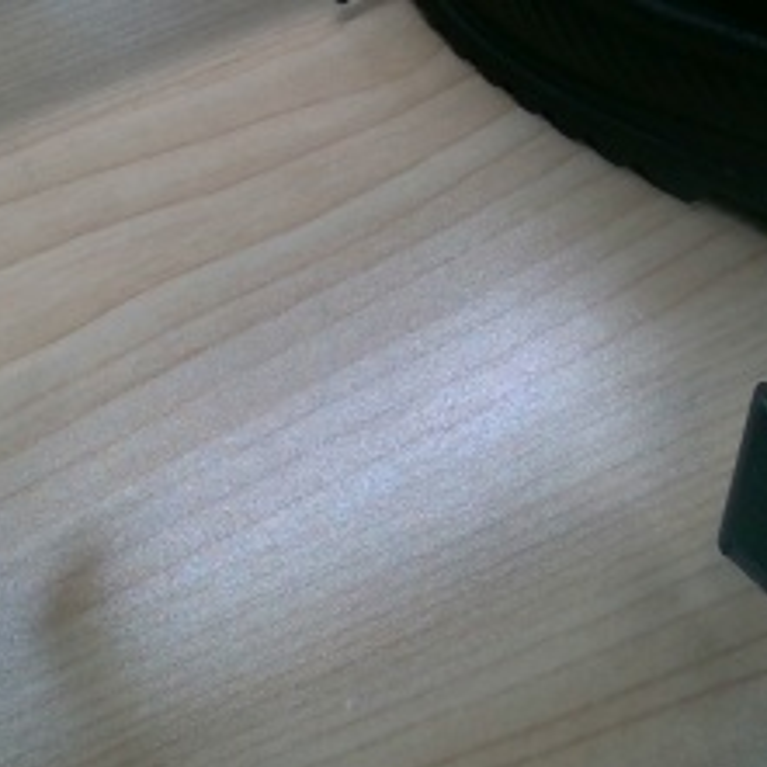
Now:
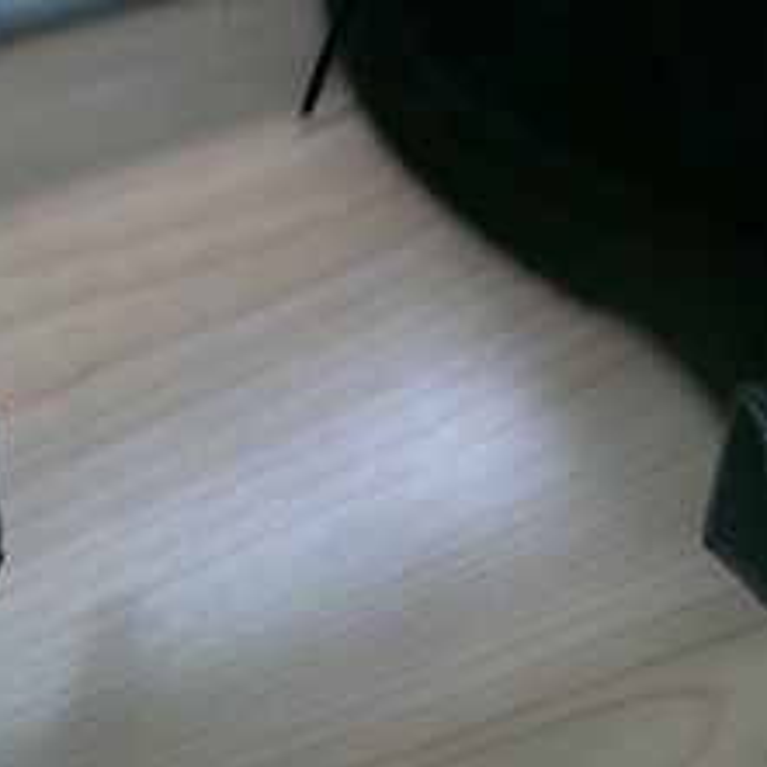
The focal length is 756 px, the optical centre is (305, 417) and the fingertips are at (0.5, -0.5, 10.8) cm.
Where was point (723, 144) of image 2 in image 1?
out of view
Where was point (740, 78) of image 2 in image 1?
out of view
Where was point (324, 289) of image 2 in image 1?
[375, 197]
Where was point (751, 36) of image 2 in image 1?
out of view
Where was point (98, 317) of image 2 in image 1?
[115, 244]
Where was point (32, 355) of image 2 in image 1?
[43, 292]
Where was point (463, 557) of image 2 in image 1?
[560, 502]
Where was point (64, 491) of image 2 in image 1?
[84, 445]
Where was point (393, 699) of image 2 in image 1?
[487, 674]
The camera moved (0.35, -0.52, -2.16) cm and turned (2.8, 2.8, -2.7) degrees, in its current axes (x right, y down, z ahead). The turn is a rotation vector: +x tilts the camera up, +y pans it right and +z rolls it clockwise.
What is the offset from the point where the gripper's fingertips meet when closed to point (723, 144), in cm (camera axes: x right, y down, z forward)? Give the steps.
Same point in image 1: out of view, so can't triangulate
Depth by eye: about 13.1 cm
Right of the camera = (x - centre x) * depth / focal length = (723 - 305) * 13.1 / 756 = 7.2 cm
Down from the camera = (y - centre y) * depth / focal length = (144 - 417) * 13.1 / 756 = -4.7 cm
Offset = (right, down, depth) - fingertips = (7.2, -4.7, 13.1) - (0.5, -0.5, 10.8) = (6.7, -4.2, 2.3) cm
Would closing now pinch that exact spot? no
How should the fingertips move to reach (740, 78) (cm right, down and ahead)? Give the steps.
Same point in image 1: out of view, so can't triangulate
Depth by eye: about 12.7 cm
Right of the camera = (x - centre x) * depth / focal length = (740 - 305) * 12.7 / 756 = 7.3 cm
Down from the camera = (y - centre y) * depth / focal length = (78 - 417) * 12.7 / 756 = -5.7 cm
Offset = (right, down, depth) - fingertips = (7.3, -5.7, 12.7) - (0.5, -0.5, 10.8) = (6.8, -5.2, 1.9) cm
Would closing now pinch that exact spot? no
